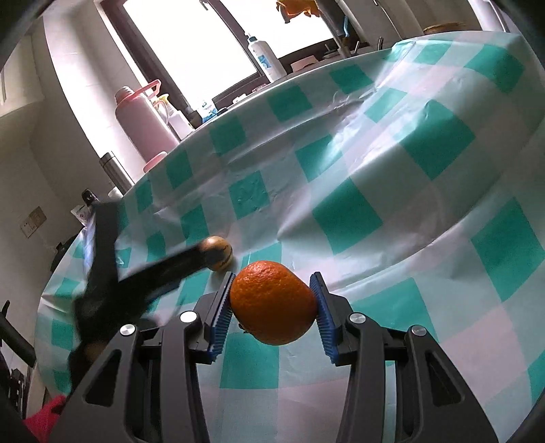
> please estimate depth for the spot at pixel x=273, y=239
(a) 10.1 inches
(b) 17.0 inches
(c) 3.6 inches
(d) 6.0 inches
(a) 10.1 inches
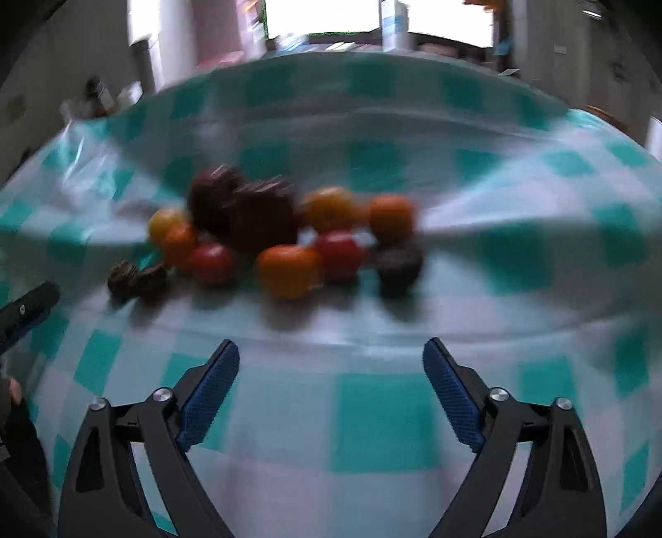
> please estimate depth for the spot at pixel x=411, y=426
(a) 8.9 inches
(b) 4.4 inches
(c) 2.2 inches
(b) 4.4 inches
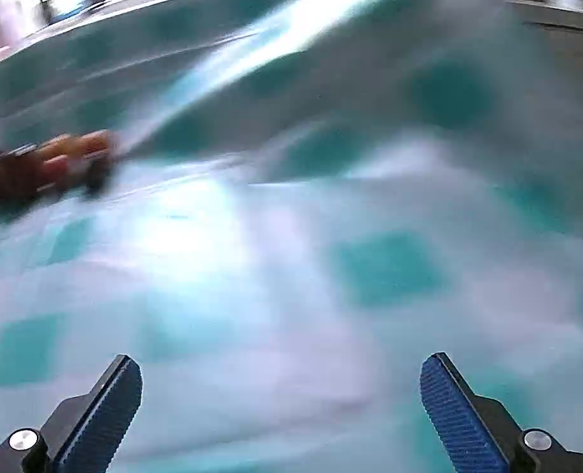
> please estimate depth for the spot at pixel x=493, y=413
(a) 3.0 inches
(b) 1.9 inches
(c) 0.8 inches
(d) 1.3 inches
(a) 3.0 inches
